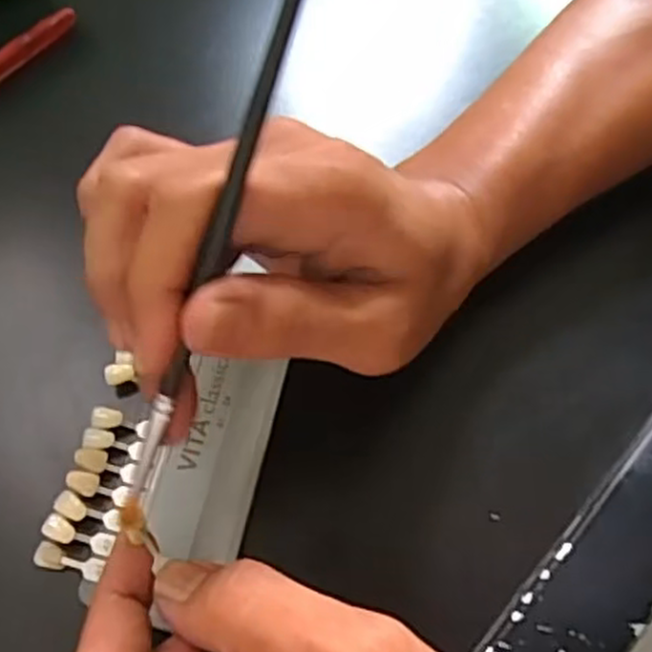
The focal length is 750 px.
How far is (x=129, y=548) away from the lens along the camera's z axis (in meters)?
0.234

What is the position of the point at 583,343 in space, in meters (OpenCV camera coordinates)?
(0.102, 0.005, 0.317)

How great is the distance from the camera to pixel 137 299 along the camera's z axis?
19.4 centimetres

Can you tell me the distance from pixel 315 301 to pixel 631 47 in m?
0.185

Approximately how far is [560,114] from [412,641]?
19.3cm

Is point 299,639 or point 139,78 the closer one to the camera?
point 299,639

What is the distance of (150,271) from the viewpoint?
0.192 meters

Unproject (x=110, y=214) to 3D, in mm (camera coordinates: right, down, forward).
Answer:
(-65, -33, 215)

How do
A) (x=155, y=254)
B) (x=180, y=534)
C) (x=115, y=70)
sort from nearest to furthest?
(x=155, y=254) < (x=180, y=534) < (x=115, y=70)

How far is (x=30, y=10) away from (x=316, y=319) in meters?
0.313

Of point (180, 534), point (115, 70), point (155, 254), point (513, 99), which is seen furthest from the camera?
point (115, 70)

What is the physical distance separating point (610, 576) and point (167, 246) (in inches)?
7.49

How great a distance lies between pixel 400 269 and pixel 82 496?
143mm

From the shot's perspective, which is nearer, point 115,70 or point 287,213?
point 287,213

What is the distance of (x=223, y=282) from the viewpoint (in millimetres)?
195

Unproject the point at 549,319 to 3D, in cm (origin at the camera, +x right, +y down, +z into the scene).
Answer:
(9.3, -0.5, 33.3)

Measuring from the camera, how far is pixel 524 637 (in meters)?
0.269

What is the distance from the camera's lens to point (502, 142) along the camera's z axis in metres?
0.287

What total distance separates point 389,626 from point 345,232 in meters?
0.103

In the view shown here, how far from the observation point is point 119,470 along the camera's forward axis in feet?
0.923

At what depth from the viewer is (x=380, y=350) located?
0.748 feet

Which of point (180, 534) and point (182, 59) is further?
point (182, 59)

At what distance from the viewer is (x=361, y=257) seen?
0.222 metres
